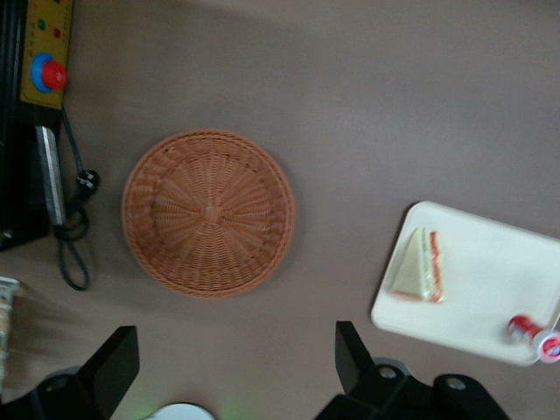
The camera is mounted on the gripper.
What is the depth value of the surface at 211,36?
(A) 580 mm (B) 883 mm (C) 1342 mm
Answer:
A
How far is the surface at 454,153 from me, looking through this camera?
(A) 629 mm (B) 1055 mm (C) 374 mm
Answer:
A
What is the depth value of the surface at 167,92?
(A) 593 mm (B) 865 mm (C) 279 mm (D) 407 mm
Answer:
A
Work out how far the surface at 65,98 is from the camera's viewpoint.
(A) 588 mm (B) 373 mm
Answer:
A
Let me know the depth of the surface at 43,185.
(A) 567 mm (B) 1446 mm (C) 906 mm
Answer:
A
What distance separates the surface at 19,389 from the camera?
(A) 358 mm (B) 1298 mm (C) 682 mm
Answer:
C
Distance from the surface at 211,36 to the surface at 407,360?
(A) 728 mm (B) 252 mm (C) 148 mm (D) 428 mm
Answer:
A
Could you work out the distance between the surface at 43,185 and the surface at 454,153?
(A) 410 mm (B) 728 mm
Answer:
B
